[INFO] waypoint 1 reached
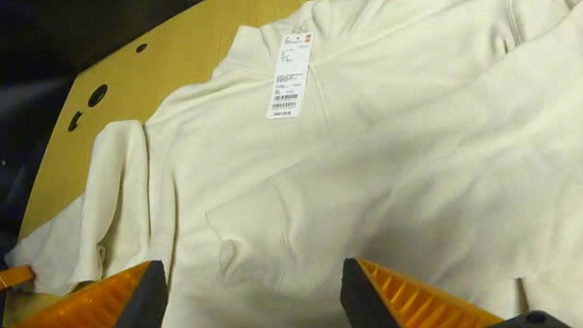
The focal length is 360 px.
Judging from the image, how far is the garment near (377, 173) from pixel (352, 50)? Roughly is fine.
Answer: I get 16 cm.
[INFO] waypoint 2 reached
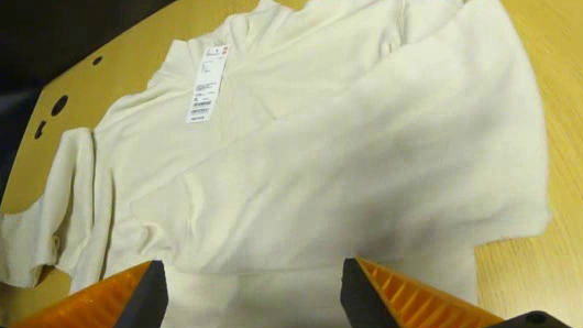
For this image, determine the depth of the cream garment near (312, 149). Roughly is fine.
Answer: Roughly 28 cm from the viewpoint.
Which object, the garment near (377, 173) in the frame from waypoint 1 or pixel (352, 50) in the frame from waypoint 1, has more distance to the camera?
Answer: It would be pixel (352, 50) in the frame from waypoint 1.
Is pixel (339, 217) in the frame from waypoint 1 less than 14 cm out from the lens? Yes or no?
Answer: no
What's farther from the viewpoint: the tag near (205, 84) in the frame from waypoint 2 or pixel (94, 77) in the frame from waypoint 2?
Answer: Pixel (94, 77) in the frame from waypoint 2 is further away.
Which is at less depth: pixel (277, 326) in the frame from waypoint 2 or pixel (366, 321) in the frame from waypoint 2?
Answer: Going with pixel (366, 321) in the frame from waypoint 2.
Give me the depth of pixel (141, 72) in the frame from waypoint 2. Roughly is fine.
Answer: Somewhere near 50 cm.
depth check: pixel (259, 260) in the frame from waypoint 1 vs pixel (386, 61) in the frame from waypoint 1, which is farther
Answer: Pixel (386, 61) in the frame from waypoint 1 is farther.
